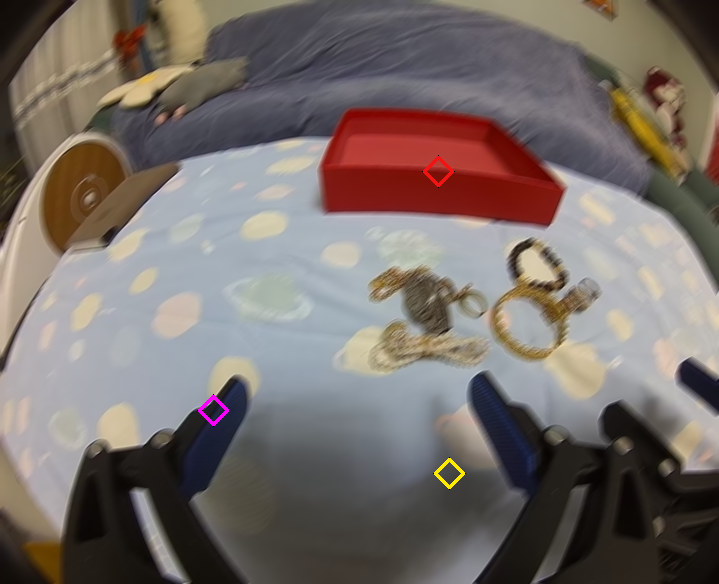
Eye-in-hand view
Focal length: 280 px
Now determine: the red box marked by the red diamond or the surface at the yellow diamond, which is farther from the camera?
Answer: red box marked by the red diamond
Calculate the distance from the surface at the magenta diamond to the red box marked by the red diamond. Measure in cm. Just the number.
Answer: 23.2
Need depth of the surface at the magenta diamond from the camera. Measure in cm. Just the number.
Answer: 8.2
